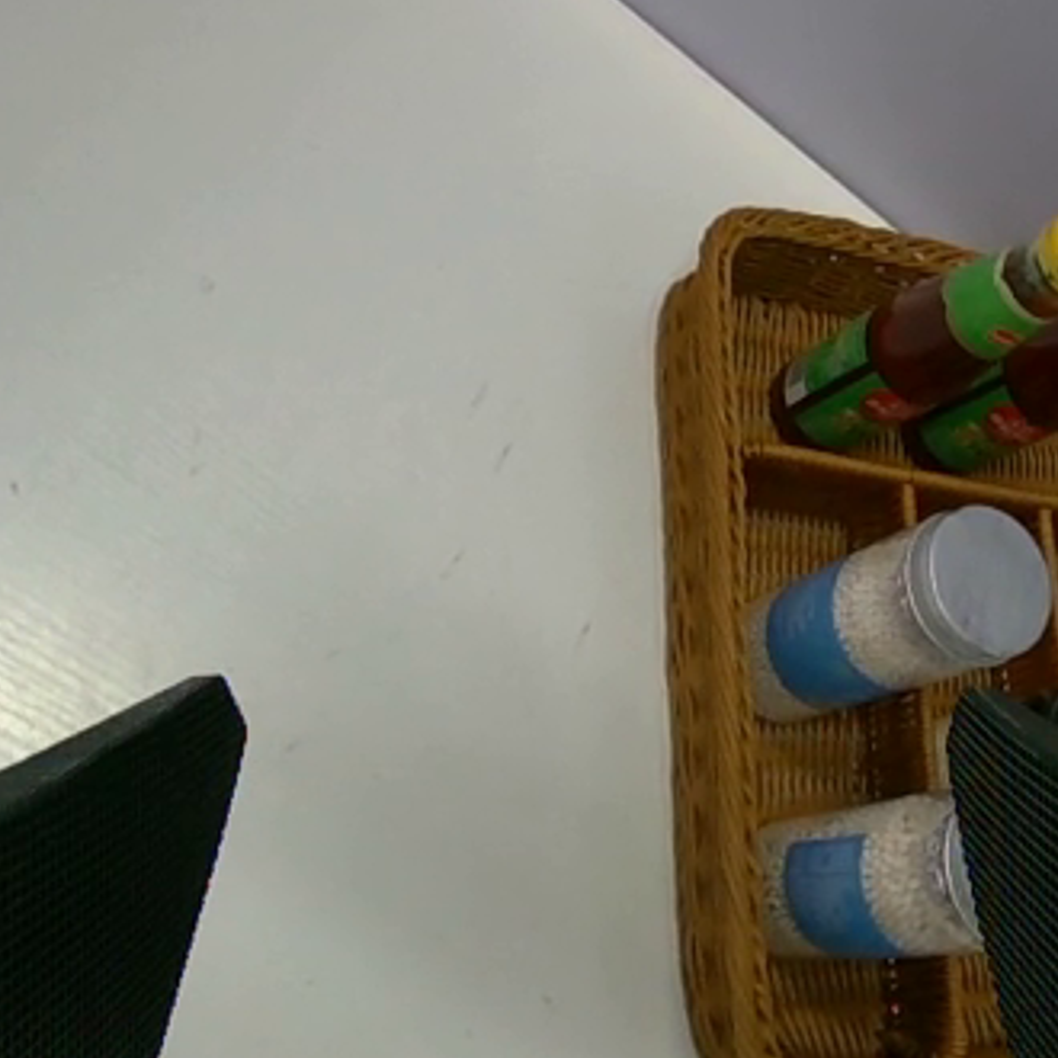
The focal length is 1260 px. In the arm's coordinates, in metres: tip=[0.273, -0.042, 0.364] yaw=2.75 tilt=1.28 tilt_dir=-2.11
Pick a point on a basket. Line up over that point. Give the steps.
Basket: at (700, 742)
Where the gripper would land: (191, 915)
Error right in the image ≈ 0.192 m
Error up in the image ≈ 0.078 m
Image right, in the arm's axes = (cos(yaw), sin(yaw)) = (cos(2.75), sin(2.75)) = (-0.924, 0.382)
Image up, in the arm's axes = (-sin(yaw), cos(yaw)) = (-0.382, -0.924)
Move = error right × image right + error up × image up = 0.192 × (-0.924, 0.382) + 0.078 × (-0.382, -0.924) = (-0.207, 0.001) m
New position = tip + move = (0.273, -0.042) + (-0.207, 0.001) = (0.066, -0.041) m
Distance to move = √((-0.207)² + 0.001²) = 0.207 m
Already lined up (within 0.02 m)? 0.207 ≥ 0.02, so no
